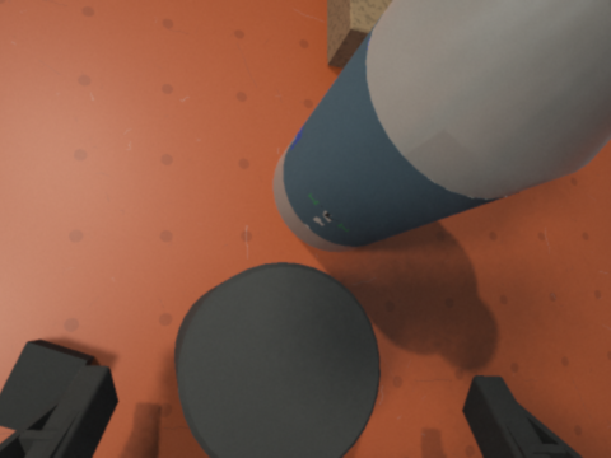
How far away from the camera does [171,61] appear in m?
0.16

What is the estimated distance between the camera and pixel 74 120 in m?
0.14

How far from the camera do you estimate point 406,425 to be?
15.8 centimetres

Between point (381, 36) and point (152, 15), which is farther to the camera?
point (152, 15)

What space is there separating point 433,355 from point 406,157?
11.4 cm

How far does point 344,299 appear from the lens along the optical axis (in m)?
0.10

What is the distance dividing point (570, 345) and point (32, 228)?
23.8 centimetres

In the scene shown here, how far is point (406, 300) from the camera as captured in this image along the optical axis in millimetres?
170

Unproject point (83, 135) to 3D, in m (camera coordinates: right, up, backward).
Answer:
(-0.082, 0.035, -0.139)

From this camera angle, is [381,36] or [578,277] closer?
[381,36]

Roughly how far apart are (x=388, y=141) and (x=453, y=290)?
0.380ft

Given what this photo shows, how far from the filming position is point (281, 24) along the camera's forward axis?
0.586ft

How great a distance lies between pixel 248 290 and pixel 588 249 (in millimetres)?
201

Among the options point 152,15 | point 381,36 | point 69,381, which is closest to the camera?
point 381,36

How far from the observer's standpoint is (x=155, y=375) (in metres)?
0.13

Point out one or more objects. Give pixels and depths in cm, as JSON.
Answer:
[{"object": "block", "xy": [36, 382], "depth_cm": 10.9}, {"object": "bottle", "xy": [470, 110], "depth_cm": 6.9}, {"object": "cylinder", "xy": [278, 365], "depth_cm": 9.3}]

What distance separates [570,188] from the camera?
21.8cm

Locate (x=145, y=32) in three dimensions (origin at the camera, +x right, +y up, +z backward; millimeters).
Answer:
(-66, 81, -156)
